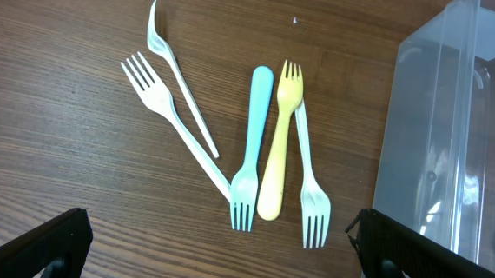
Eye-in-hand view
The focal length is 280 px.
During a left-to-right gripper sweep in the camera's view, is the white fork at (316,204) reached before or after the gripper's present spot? after
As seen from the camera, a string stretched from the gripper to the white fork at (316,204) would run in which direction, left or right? right
